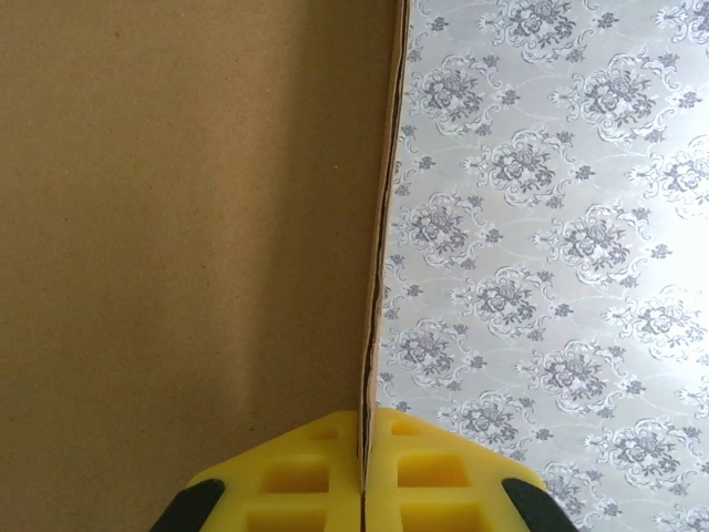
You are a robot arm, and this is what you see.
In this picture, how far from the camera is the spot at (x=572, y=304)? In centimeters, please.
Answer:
36.8 cm.
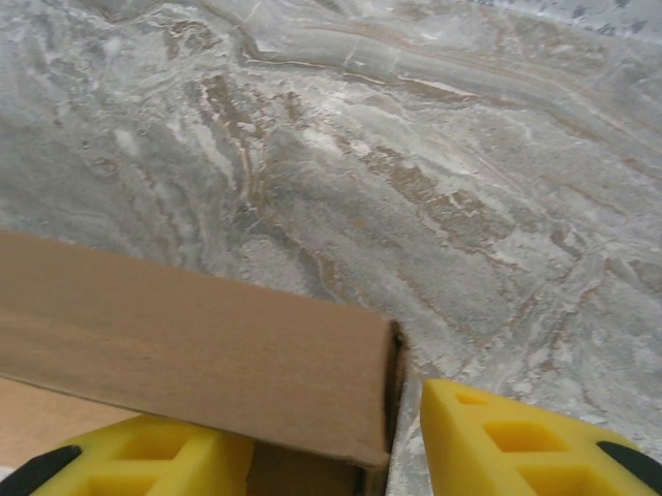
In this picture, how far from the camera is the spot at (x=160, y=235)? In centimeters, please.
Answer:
29.3 cm.
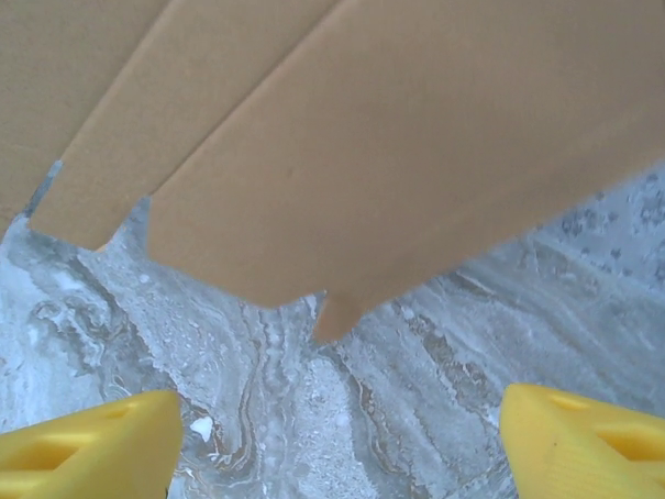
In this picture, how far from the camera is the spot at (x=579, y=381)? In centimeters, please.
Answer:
43.7 cm.
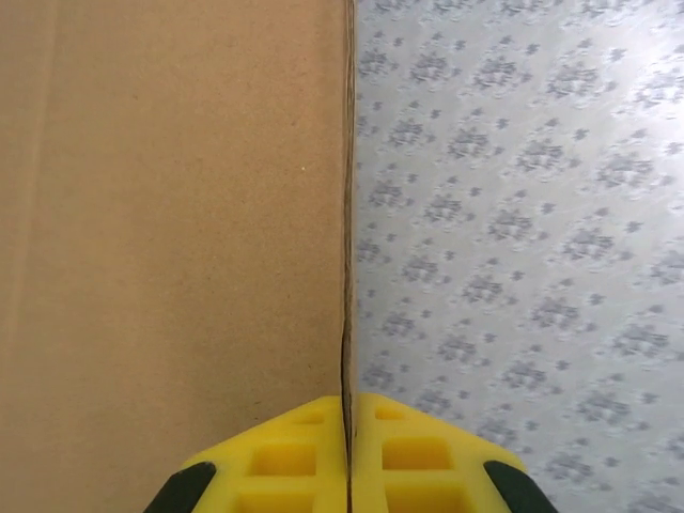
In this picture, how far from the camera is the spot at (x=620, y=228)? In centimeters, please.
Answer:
45.2 cm.
